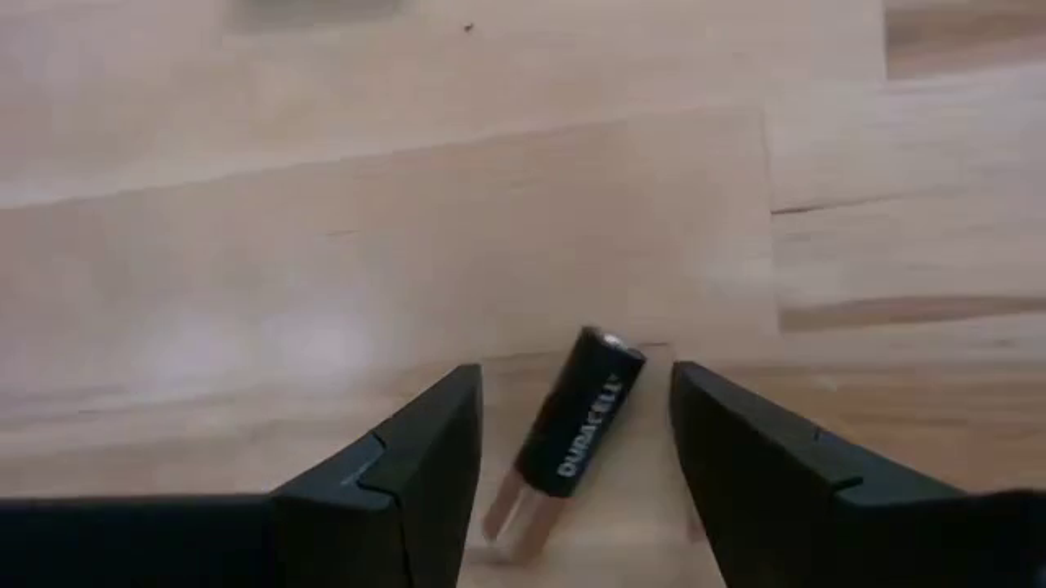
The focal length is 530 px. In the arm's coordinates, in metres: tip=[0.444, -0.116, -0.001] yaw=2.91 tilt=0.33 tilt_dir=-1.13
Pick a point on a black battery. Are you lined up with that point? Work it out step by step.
Black battery: pixel (584, 420)
Spot straight below the gripper: (584, 385)
Gap right in the image ~ 0.000 m
Gap up in the image ~ -0.008 m
Image right, in the arm's axes = (cos(yaw), sin(yaw)) = (cos(2.91), sin(2.91)) = (-0.973, 0.230)
Image up, in the arm's axes = (-sin(yaw), cos(yaw)) = (-0.230, -0.973)
Move = gap right * image right + gap up * image up = 0.000 * (-0.973, 0.230) + (-0.008) * (-0.230, -0.973) = (0.002, 0.008) m
Goal = tip + move = (0.444, -0.116) + (0.002, 0.008) = (0.446, -0.108) m
Length of the move = sqrt(0.002**2 + 0.008**2) = 0.008 m
Lined up (within 0.02 m)? 0.008 < 0.02, so yes
